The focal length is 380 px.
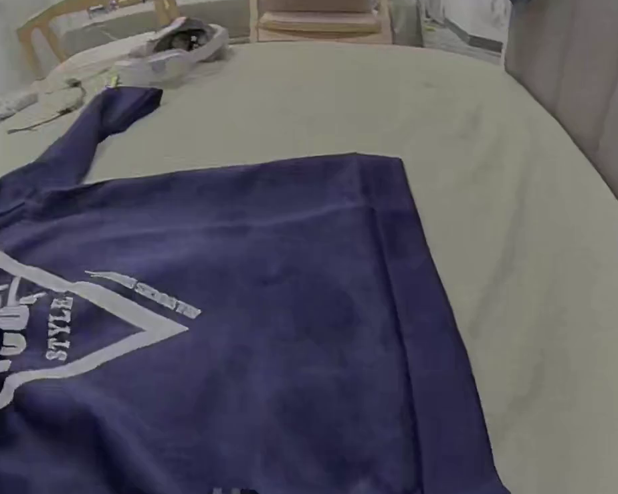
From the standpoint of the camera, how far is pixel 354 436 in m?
0.205

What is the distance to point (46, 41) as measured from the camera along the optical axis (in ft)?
3.741

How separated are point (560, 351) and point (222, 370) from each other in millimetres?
260

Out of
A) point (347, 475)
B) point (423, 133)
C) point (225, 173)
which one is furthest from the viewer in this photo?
point (423, 133)

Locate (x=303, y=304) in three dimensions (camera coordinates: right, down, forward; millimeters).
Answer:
(-4, 41, 274)

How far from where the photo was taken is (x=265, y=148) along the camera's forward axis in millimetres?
455

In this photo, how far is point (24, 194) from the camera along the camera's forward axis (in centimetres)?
36.4

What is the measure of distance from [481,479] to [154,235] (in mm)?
314

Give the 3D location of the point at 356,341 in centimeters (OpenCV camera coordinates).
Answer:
(3.3, 6.2, 25.2)

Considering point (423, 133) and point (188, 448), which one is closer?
point (188, 448)

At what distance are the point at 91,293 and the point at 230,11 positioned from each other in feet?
6.167

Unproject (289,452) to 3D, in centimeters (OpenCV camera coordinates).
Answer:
(-0.8, 11.6, 19.6)

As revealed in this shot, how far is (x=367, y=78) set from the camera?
66.4 centimetres

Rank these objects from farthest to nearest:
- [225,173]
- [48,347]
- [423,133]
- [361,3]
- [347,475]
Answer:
[361,3] > [423,133] > [225,173] > [48,347] > [347,475]

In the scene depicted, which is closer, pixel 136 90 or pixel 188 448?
pixel 188 448

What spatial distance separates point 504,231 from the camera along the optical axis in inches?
13.97

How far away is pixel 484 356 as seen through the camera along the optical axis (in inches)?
9.93

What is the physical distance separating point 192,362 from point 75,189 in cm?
26.7

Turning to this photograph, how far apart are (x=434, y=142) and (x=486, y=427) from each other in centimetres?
36.8

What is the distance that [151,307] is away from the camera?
27.1cm

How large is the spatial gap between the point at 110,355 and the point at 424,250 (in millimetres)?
259

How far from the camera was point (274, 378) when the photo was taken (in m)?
0.231

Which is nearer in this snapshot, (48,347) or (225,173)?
(48,347)
